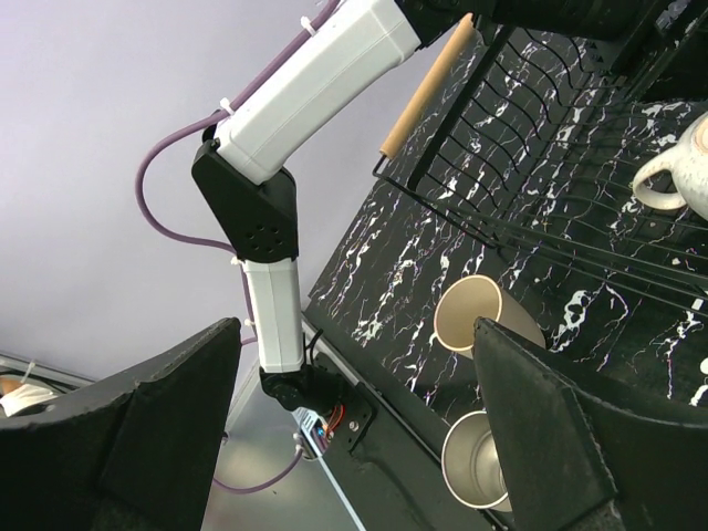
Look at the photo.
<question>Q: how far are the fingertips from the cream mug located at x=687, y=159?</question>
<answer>31.8 cm</answer>
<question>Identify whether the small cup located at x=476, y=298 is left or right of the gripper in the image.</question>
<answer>right</answer>
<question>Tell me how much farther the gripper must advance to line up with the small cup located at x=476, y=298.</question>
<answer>18.2 cm</answer>
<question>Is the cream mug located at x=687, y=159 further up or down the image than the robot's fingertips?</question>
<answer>up</answer>
